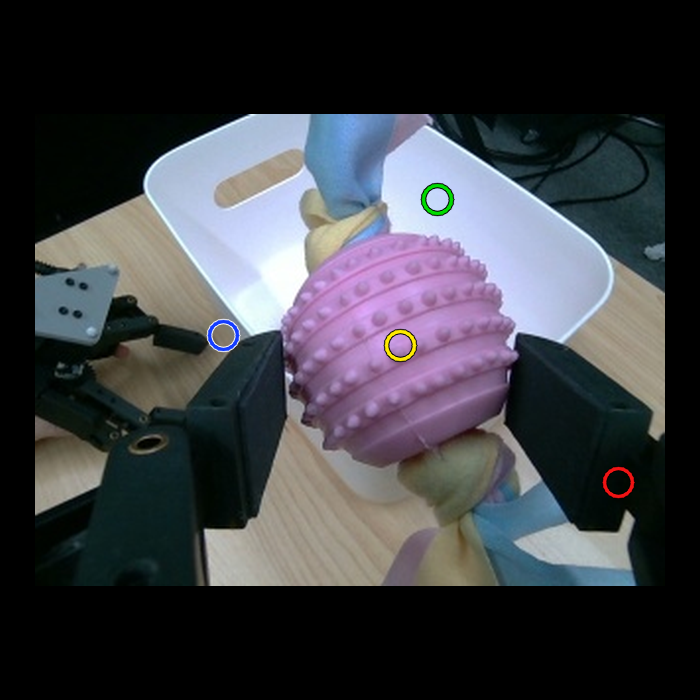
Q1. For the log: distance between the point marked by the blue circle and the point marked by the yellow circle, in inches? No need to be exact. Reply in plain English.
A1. Looks like 13in.

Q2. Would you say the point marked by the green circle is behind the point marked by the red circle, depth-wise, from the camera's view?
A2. yes

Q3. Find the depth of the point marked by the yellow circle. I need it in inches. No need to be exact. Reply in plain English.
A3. Close to 3in.

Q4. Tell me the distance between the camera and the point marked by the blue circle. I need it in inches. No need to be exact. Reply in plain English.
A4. It's roughly 15in from the lens.

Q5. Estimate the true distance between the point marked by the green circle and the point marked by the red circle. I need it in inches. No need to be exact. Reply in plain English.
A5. Roughly 11in.

